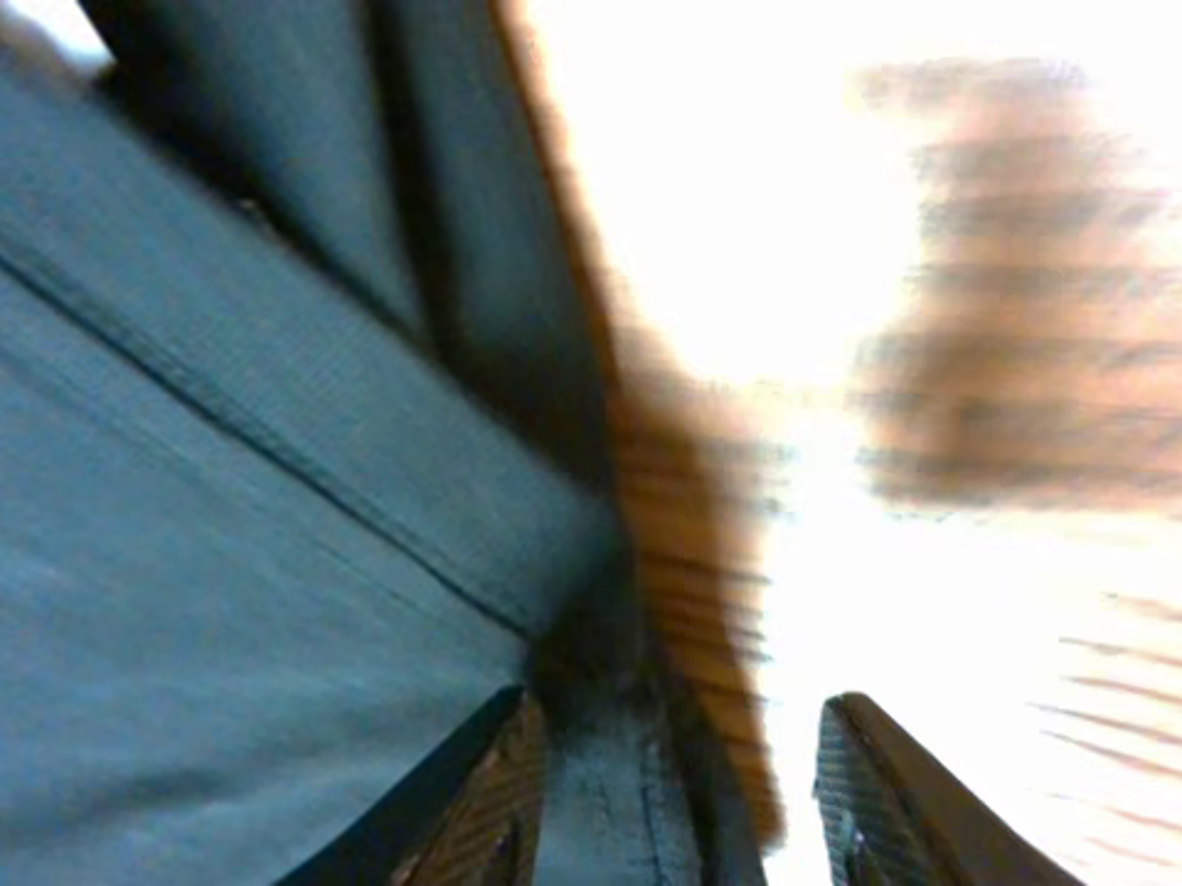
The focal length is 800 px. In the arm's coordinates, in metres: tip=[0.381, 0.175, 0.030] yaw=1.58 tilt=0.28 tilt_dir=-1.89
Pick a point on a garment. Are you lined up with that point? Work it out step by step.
Garment: at (259, 532)
Where the gripper would land: (737, 588)
Offset right in the picture: about -0.089 m
Offset up in the picture: about -0.001 m
Picture right, in the arm's axes = (cos(yaw), sin(yaw)) = (cos(1.58), sin(1.58)) = (-0.009, 1.000)
Picture up, in the arm's axes = (-sin(yaw), cos(yaw)) = (-1.000, -0.009)
Move = offset right * picture right + offset up * picture up = -0.089 * (-0.009, 1.000) + (-0.001) * (-1.000, -0.009) = (0.002, -0.089) m
Goal = tip + move = (0.381, 0.175) + (0.002, -0.089) = (0.383, 0.086) m
Length of the move = sqrt(0.002^2 + (-0.089)^2) = 0.089 m
Lined up (within 0.02 m)? 0.089 >= 0.02, so no
